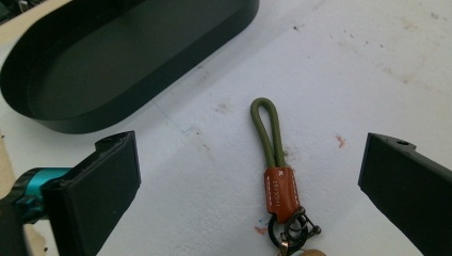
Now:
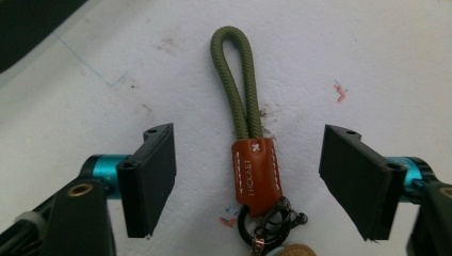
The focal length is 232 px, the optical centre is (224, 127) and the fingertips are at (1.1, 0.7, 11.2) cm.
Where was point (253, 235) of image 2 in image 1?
[279, 238]
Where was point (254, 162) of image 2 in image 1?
[279, 183]
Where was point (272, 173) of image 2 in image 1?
[292, 192]
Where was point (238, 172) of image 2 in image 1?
[268, 190]
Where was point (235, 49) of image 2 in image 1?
[266, 111]
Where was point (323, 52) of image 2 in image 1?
[326, 114]
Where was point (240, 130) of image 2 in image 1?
[269, 162]
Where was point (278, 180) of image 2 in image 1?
[297, 198]
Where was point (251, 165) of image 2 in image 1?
[277, 184]
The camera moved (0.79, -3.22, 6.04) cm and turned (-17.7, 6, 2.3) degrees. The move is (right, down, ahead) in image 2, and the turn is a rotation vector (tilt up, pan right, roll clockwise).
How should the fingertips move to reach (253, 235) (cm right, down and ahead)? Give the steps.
In image 1: (279, 238)
Lens distortion: small
Without the rotation = (279, 238) rotated by (17.7, -6, -2.3) degrees = (253, 156)
Disparity in y = 156 - 235 = -79 px
Pixels from centre = 156 - 127 = 29 px
Depth = (focal length × move down - pixels from centre × move ahead) / disparity = (232 × (-3.22) - 29 × 6.04) / (-79) = (-747.04 - 175.16) / (-79) = -922.2 / (-79) = 11.7 cm
Right of the camera = (x - centre x) × depth / focal length = (253 - 224) × 11.7 / 232 = 1.5 cm
Down from the camera = (y - centre y) × depth / focal length = (235 - 127) × 11.7 / 232 = 5.4 cm
Offset = (right, down, depth) - fingertips = (1.5, 5.4, 11.7) - (1.1, 0.7, 11.2) = (0.4, 4.7, 0.5) cm
Between the fingers? no
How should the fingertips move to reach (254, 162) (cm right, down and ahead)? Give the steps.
In image 1: (279, 183)
Lens distortion: small
Without the rotation = (279, 183) rotated by (17.7, -6, -2.3) degrees = (253, 108)
Disparity in y = 108 - 162 = -54 px
Pixels from centre = 108 - 127 = -19 px
Depth = (focal length × move down - pixels from centre × move ahead) / disparity = (232 × (-3.22) - (-19) × 6.04) / (-54) = (-747.04 - (-114.76)) / (-54) = -632.28 / (-54) = 11.7 cm
Right of the camera = (x - centre x) × depth / focal length = (254 - 224) × 11.7 / 232 = 1.5 cm
Down from the camera = (y - centre y) × depth / focal length = (162 - 127) × 11.7 / 232 = 1.8 cm
Offset = (right, down, depth) - fingertips = (1.5, 1.8, 11.7) - (1.1, 0.7, 11.2) = (0.4, 1.1, 0.5) cm
Between the fingers? maybe
